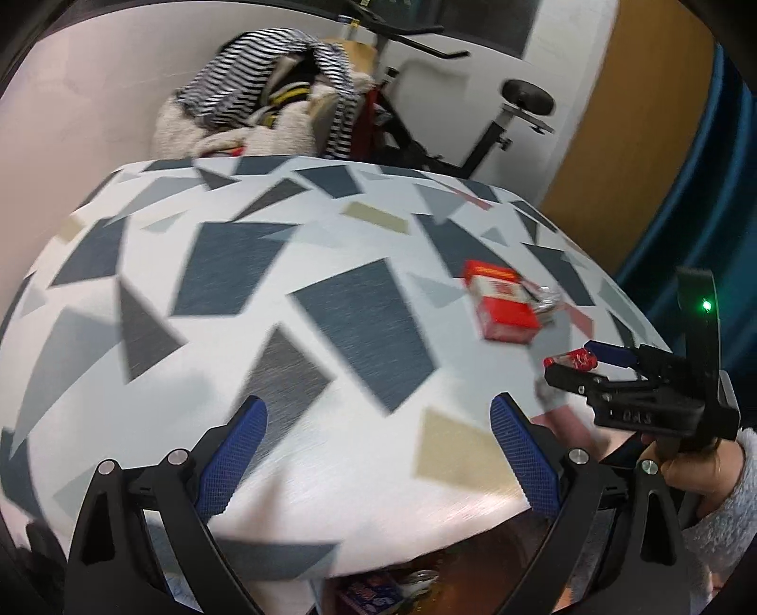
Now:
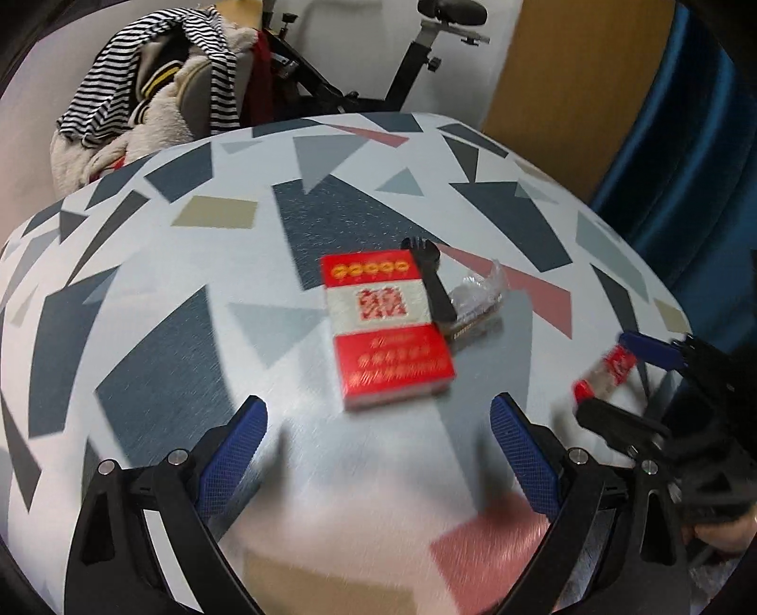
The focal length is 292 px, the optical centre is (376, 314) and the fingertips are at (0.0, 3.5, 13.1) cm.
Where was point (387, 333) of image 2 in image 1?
[509, 301]
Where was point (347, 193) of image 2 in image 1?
[462, 233]
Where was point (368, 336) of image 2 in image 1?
[501, 300]
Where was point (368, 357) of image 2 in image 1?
[501, 310]
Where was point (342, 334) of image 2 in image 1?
[488, 296]
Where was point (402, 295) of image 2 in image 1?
[512, 288]
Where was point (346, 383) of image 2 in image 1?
[492, 317]
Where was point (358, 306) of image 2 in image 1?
[494, 286]
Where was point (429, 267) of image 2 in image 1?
[521, 281]
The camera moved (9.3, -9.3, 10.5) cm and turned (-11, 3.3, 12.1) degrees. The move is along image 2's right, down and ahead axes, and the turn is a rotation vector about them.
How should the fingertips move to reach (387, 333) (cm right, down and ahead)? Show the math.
Same point in image 1: (509, 301)
Lens distortion: small
Corrected for the turn = (509, 301) rotated by (11, -3.3, -12.1) degrees = (482, 218)
Disparity in y = 218 - 333 = -115 px
Pixels from centre = 218 - 314 = -96 px
Depth = (focal length * move down - pixels from centre * move ahead) / disparity = (292 * (-9.3) - (-96) * 10.5) / (-115) = (-2715.6 - (-1008)) / (-115) = -1707.6 / (-115) = 14.8 cm
Right of the camera = (x - centre x) * depth / focal length = (387 - 376) * 14.8 / 292 = 0.6 cm
Down from the camera = (y - centre y) * depth / focal length = (333 - 314) * 14.8 / 292 = 1.0 cm
From the fingertips = (right, down, depth) - fingertips = (0.6, 1.0, 14.8) - (0.0, 3.5, 13.1) = (0.6, -2.5, 1.7) cm
If I closed now, would that point be between the fingertips? no
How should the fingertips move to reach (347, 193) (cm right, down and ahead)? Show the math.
Same point in image 1: (462, 233)
Lens distortion: too large to triangulate
Depth by eye ~ 25.4 cm
Right of the camera ~ -2.7 cm
Down from the camera ~ -11.3 cm
From the fingertips = (right, down, depth) - fingertips = (-2.7, -11.3, 25.4) - (0.0, 3.5, 13.1) = (-2.7, -14.8, 12.3) cm
If I closed now, would that point be between the fingertips? no
